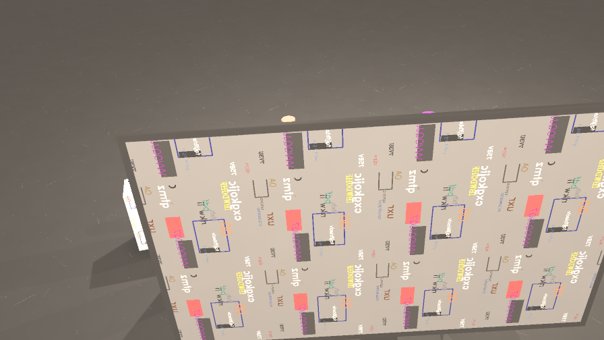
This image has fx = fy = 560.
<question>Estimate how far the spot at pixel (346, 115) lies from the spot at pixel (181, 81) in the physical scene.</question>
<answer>approximately 57.9 centimetres</answer>
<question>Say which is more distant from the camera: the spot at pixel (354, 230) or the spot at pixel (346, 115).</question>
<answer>the spot at pixel (346, 115)</answer>
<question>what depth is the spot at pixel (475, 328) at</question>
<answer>approximately 82.0 centimetres</answer>
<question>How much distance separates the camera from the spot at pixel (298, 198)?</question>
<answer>approximately 67.3 centimetres</answer>
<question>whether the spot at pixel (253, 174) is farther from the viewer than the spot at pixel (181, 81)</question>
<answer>no</answer>
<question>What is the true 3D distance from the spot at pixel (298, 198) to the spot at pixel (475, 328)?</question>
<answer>approximately 35.8 centimetres</answer>
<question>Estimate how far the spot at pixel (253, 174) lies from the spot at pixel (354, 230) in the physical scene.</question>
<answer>approximately 15.2 centimetres</answer>
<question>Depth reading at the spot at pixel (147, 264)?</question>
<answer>approximately 110.7 centimetres</answer>
